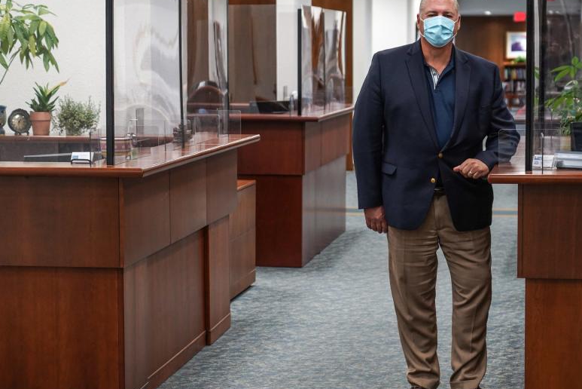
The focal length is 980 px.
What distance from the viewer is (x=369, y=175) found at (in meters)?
3.68

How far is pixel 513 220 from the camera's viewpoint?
915cm

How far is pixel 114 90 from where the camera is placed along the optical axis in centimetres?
362

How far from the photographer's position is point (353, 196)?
10971 mm

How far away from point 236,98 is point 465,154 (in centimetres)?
370

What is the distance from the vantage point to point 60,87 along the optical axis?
13.3ft

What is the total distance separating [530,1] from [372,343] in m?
2.12

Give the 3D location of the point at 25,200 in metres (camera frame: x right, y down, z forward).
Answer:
(-0.96, 0.02, 3.57)

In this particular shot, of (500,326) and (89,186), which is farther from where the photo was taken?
(500,326)

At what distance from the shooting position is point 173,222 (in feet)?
13.7

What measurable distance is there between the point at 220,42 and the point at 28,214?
1864 mm

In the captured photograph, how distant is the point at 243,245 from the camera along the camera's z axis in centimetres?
601

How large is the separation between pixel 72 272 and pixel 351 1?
34.5 ft

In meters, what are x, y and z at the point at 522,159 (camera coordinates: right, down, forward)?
(0.91, -0.14, 3.82)

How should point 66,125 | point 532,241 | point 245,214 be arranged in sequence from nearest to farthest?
point 532,241 → point 66,125 → point 245,214

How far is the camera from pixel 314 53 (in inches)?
292

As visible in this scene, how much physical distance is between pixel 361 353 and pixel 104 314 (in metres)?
1.48

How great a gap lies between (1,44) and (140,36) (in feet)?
1.78

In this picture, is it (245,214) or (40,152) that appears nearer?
(40,152)

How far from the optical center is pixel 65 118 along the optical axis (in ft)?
13.1

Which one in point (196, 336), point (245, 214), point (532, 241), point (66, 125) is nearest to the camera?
point (532, 241)

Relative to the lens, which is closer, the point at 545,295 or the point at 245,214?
the point at 545,295

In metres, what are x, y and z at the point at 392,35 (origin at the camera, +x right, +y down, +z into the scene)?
(1.78, -2.78, 17.18)
